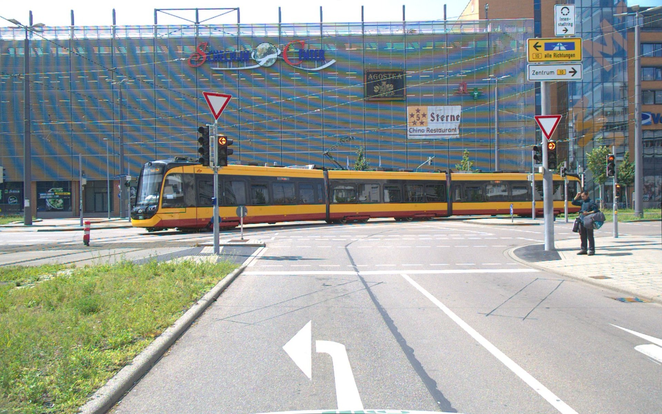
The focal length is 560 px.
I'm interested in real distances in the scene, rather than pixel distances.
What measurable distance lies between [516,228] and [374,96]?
45.2 m

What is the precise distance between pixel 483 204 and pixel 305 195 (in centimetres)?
1415

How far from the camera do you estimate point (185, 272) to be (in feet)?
32.9

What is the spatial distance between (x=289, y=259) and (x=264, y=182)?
55.9ft

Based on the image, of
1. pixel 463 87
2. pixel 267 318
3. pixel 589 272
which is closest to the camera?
pixel 267 318

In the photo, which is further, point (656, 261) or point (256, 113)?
point (256, 113)

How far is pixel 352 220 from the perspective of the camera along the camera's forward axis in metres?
36.8

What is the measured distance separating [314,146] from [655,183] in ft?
158

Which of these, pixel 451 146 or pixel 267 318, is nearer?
pixel 267 318

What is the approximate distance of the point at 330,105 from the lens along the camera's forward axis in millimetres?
71495

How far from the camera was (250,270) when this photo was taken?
12.4 m

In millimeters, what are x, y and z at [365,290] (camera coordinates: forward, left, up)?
(9980, -526, -1485)

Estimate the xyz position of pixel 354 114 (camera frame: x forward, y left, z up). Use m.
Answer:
(71.53, -2.32, 10.88)

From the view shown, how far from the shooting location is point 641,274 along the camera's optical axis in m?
11.1

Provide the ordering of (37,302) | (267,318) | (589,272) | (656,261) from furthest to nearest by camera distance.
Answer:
1. (656,261)
2. (589,272)
3. (37,302)
4. (267,318)

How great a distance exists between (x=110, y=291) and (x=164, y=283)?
2.86 feet

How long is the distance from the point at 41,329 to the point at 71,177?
72.1 metres

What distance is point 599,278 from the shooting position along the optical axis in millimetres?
10847

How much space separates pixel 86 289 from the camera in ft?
28.6

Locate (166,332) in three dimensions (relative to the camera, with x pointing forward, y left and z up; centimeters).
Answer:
(628, 192, -138)

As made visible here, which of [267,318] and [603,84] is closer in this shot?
[267,318]

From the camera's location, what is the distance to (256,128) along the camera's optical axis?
7152 centimetres

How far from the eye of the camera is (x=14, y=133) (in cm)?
7179
